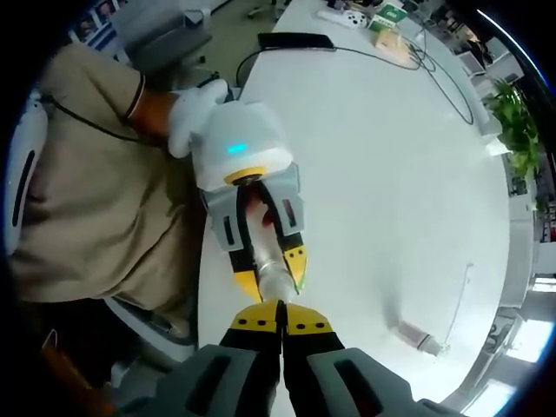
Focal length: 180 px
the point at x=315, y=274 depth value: 9.0 inches
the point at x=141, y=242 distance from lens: 7.8 inches
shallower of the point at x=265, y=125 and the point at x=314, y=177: The point at x=265, y=125
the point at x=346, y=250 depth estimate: 9.3 inches
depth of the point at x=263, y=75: 9.7 inches
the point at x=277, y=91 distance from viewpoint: 9.7 inches
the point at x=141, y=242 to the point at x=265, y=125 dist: 9.2 inches
